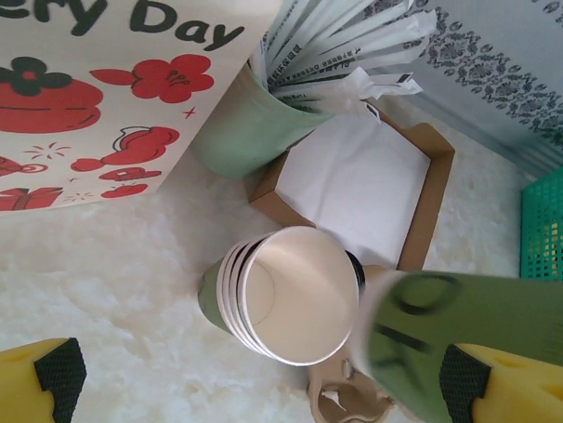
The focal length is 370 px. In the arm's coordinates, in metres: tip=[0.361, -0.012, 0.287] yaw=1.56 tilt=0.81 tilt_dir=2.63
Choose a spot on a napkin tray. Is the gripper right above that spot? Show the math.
Napkin tray: at (437, 191)
Going straight down, the gripper lands at: (127, 325)
Error right in the picture ≈ 0.360 m
Error up in the picture ≈ 0.167 m
Picture right, in the arm's axes = (cos(yaw), sin(yaw)) = (cos(1.56), sin(1.56)) = (0.011, 1.000)
Picture up, in the arm's axes = (-sin(yaw), cos(yaw)) = (-1.000, 0.011)
Move = error right × picture right + error up × picture up = 0.360 × (0.011, 1.000) + 0.167 × (-1.000, 0.011) = (-0.163, 0.362) m
Goal = tip + move = (0.361, -0.012) + (-0.163, 0.362) = (0.198, 0.350) m
Distance to move = √((-0.163)² + 0.362²) = 0.397 m
Lined up (within 0.02 m)? 0.397 ≥ 0.02, so no
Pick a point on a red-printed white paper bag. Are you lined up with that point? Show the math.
Red-printed white paper bag: at (80, 93)
Going straight down, the gripper lands at: (127, 325)
Error right in the picture ≈ -0.053 m
Error up in the picture ≈ 0.106 m
Picture right, in the arm's axes = (cos(yaw), sin(yaw)) = (cos(1.56), sin(1.56)) = (0.011, 1.000)
Picture up, in the arm's axes = (-sin(yaw), cos(yaw)) = (-1.000, 0.011)
Move = error right × picture right + error up × picture up = -0.053 × (0.011, 1.000) + 0.106 × (-1.000, 0.011) = (-0.107, -0.052) m
Goal = tip + move = (0.361, -0.012) + (-0.107, -0.052) = (0.254, -0.064) m
Distance to move = √((-0.107)² + (-0.052)²) = 0.119 m
Lined up (within 0.02 m)? 0.119 ≥ 0.02, so no
